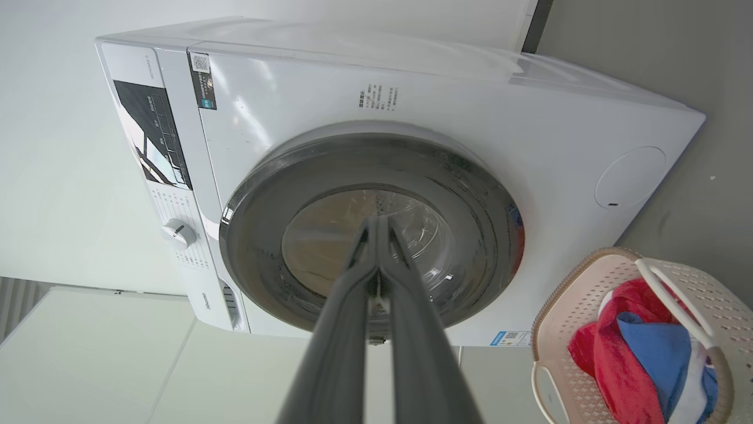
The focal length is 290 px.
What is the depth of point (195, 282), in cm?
57.6
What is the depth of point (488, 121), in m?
0.38
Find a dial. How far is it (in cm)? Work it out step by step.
Position in the image: (179, 234)
Edges: (167, 221), (188, 246)
Size in the image = sqrt((188 - 167)^2 + (246 - 221)^2) = 33 px
True size: about 5.3 cm
Distance from the camera = focal length * true size / size in the image = 290 * 5.3 / 33 = 46.6 cm
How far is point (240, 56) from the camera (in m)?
0.33
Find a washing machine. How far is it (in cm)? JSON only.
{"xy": [307, 127], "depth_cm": 37.7}
